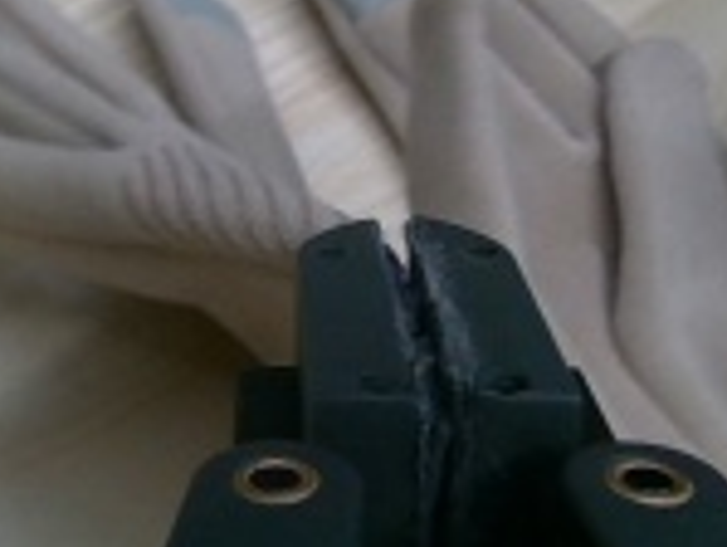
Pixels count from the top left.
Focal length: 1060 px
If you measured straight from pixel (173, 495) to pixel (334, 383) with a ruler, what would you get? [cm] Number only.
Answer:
10.2
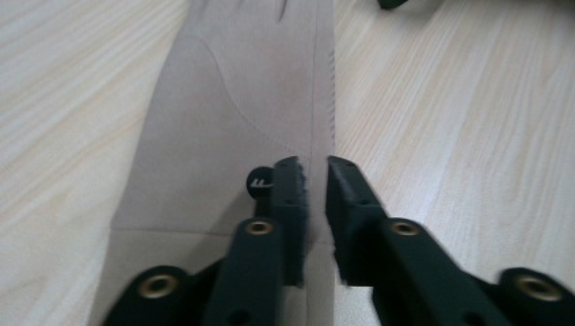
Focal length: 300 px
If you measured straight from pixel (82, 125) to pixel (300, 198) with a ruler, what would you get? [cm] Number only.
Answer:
13.5
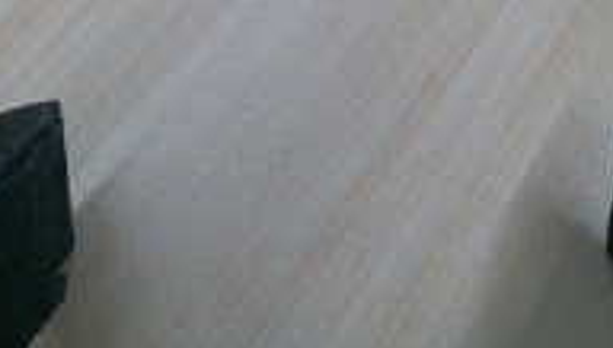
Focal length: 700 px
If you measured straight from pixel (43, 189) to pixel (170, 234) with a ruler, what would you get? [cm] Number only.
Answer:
2.9
